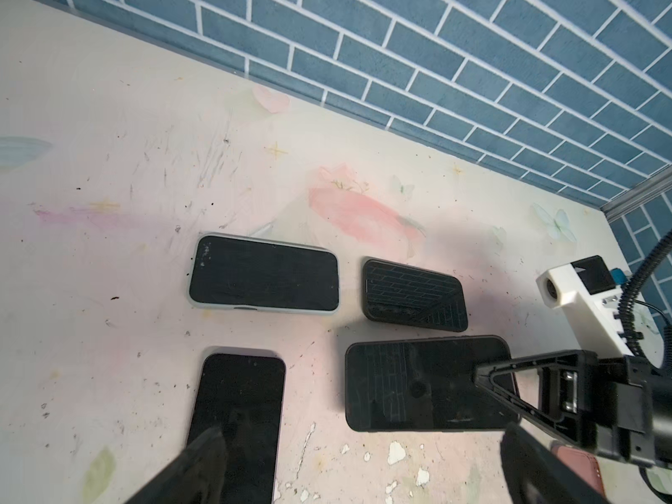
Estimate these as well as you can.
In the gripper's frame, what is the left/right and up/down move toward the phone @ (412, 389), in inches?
To line the gripper up with the phone @ (412, 389) in its own frame, it should move 1.9in to the right and 4.4in down.
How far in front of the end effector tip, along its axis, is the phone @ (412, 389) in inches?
The forward offset of the phone @ (412, 389) from the gripper's fingertips along the tool axis is 4.8in.
